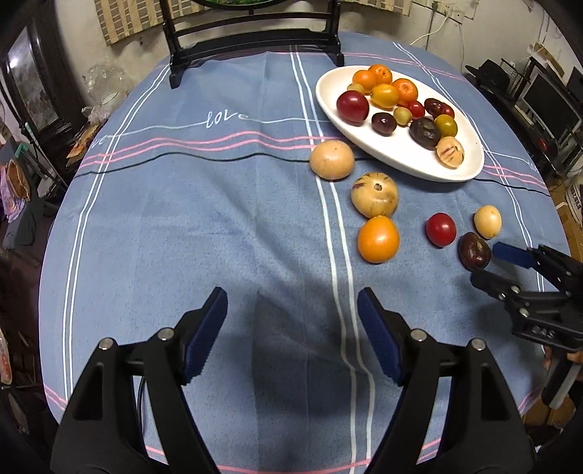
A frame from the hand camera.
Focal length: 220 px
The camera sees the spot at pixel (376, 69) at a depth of 269 millimetres.
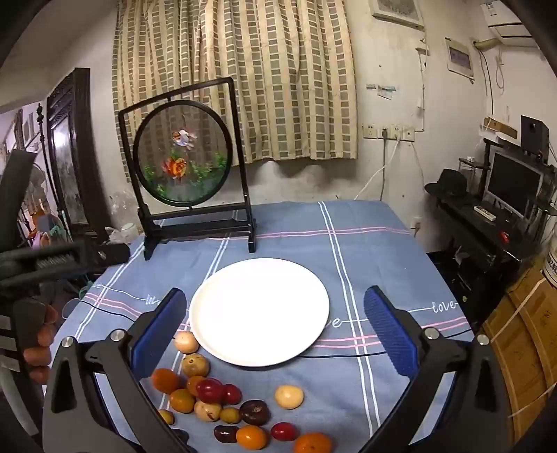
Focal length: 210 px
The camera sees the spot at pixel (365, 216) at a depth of 622 millimetres.
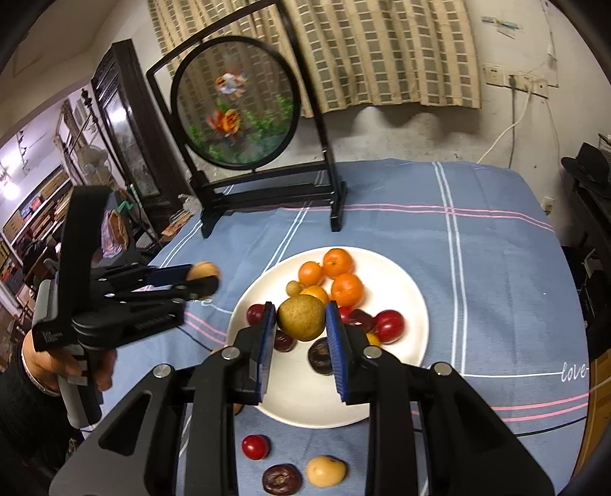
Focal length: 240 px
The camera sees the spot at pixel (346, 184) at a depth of 537 millimetres.
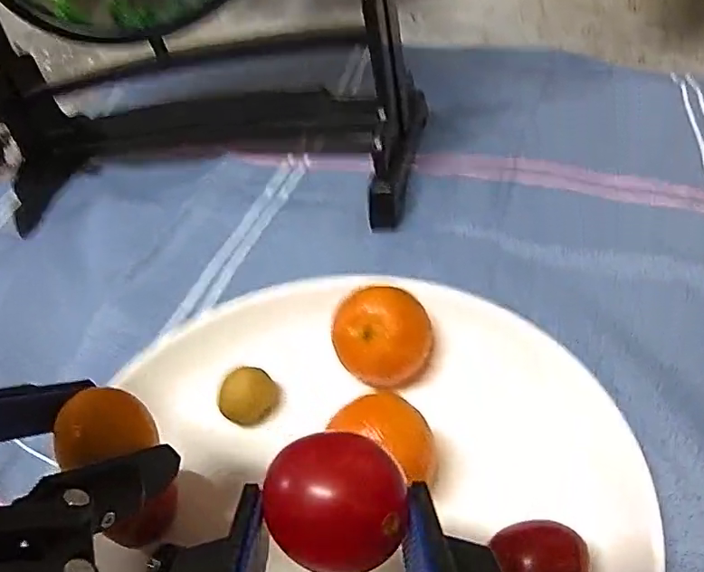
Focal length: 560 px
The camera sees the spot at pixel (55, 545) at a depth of 105 millimetres.
